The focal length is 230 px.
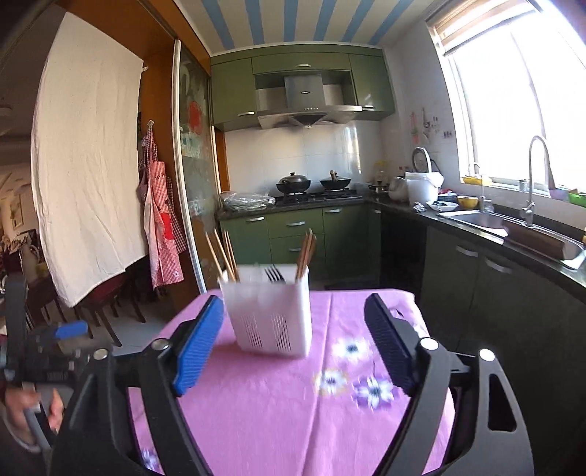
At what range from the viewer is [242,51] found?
5.094 ft

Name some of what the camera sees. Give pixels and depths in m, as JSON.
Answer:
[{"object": "fork", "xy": [275, 274], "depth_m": 0.385}]

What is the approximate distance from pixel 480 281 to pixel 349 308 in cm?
57.9

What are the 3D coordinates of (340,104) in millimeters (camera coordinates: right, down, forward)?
(541, -1488, 2084)

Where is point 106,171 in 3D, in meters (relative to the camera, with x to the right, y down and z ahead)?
(-0.974, -0.370, 0.849)

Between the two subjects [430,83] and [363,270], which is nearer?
[430,83]

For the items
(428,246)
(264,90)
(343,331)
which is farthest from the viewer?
(264,90)

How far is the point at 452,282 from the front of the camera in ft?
2.63

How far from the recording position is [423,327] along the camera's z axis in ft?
1.25

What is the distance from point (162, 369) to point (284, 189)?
6.602ft

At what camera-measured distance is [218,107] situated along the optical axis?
1730 mm

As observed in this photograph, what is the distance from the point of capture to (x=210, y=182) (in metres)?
1.80

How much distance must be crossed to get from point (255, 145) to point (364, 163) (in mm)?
1194

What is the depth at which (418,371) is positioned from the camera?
0.194 ft

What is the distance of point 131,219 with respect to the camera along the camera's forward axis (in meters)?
1.10

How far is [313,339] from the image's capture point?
0.41m

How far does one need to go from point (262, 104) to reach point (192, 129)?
986 millimetres

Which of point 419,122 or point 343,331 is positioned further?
point 419,122
